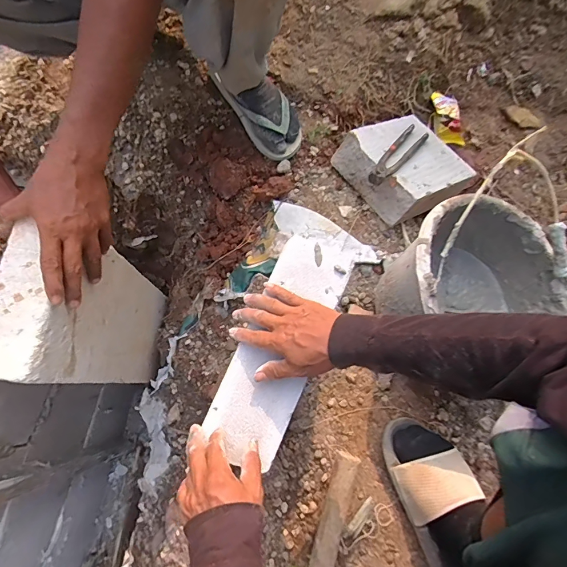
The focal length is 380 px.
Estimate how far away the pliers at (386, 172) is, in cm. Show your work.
Edges: (426, 132), (376, 185)
Physical span across the line of sight ~ 14.3 cm
Span in pixels = sqrt((426 - 376)**2 + (185 - 132)**2) = 73 px
Depth = focal length * physical span / span in pixels = 380 * 14.3 / 73 = 74.4 cm
